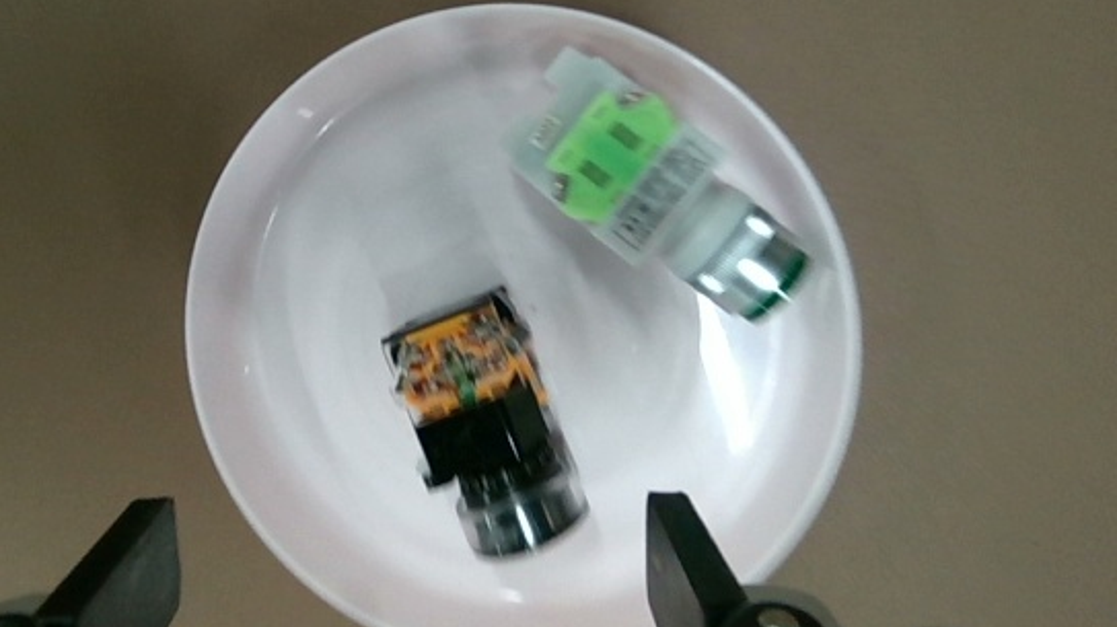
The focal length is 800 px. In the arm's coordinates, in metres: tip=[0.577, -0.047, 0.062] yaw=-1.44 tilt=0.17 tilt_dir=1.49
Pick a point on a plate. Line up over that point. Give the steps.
Plate: pixel (369, 204)
Spot straight below the gripper: (451, 430)
Error right in the picture ≈ -0.029 m
Error up in the picture ≈ 0.058 m
Picture right, in the arm's axes = (cos(yaw), sin(yaw)) = (cos(-1.44), sin(-1.44)) = (0.130, -0.991)
Picture up, in the arm's axes = (-sin(yaw), cos(yaw)) = (0.991, 0.130)
Move = error right × picture right + error up × picture up = -0.029 × (0.130, -0.991) + 0.058 × (0.991, 0.130) = (0.054, 0.036) m
Goal = tip + move = (0.577, -0.047) + (0.054, 0.036) = (0.631, -0.011) m
Length of the move = √(0.054² + 0.036²) = 0.065 m
Lined up before moving (within 0.02 m)? 0.065 ≥ 0.02, so no
